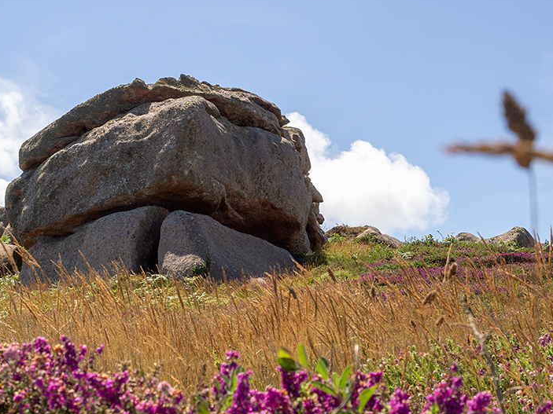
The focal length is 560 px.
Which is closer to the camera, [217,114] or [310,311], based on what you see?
[310,311]

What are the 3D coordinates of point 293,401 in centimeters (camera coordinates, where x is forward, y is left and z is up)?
(179, -5, -62)

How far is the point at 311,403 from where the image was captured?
5.70ft

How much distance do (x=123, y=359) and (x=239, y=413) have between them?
196cm

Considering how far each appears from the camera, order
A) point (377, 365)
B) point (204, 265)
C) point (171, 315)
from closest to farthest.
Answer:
point (377, 365), point (171, 315), point (204, 265)

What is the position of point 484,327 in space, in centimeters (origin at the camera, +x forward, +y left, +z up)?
(396, -144, -84)

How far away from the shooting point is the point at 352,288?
17.5 feet

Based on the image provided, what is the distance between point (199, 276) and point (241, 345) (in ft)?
13.8

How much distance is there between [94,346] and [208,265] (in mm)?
5611

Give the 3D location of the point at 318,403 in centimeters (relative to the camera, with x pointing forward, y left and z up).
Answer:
(175, -13, -61)

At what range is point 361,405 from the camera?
1674 mm

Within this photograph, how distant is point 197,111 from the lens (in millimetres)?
10688

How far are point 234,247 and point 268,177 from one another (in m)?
2.11

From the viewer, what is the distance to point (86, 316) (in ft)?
15.0

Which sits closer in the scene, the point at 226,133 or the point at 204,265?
the point at 204,265

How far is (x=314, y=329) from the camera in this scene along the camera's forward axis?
142 inches

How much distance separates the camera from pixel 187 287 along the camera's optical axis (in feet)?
23.2

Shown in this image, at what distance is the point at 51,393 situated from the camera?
176 cm

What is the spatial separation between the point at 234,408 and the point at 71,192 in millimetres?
10048

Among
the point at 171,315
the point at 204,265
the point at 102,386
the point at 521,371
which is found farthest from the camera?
the point at 204,265

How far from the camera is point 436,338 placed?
3768 millimetres

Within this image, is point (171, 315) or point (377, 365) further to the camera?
point (171, 315)

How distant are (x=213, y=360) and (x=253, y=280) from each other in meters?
2.50
